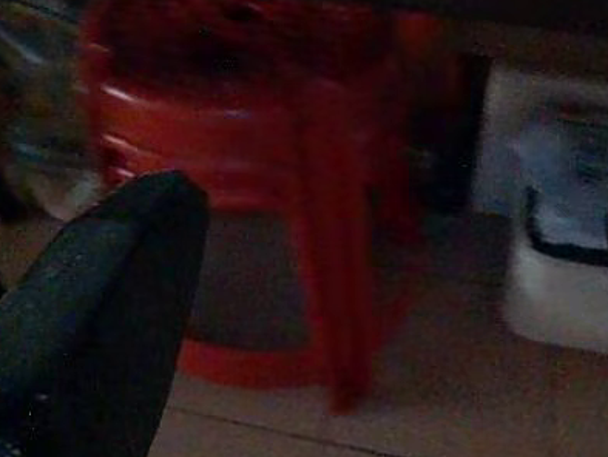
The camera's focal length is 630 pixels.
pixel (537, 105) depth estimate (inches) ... 30.1
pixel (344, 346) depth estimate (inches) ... 28.3
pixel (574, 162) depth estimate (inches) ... 27.0
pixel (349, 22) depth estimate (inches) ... 21.4
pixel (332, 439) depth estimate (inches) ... 31.1
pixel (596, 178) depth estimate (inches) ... 26.2
